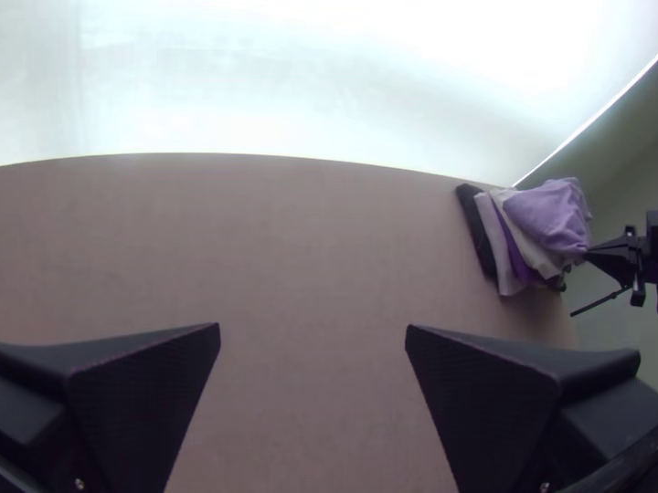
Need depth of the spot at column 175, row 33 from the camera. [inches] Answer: The camera's distance to the spot at column 175, row 33 comes out to 11.4 inches.
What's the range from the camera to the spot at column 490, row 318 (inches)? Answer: Seen from the camera, the spot at column 490, row 318 lies at a depth of 17.2 inches.
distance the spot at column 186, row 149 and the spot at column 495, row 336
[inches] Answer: Taking depth into account, the spot at column 186, row 149 and the spot at column 495, row 336 are 22.9 inches apart.
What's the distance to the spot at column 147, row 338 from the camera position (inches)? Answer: Looking through the camera, the spot at column 147, row 338 is about 2.7 inches away.
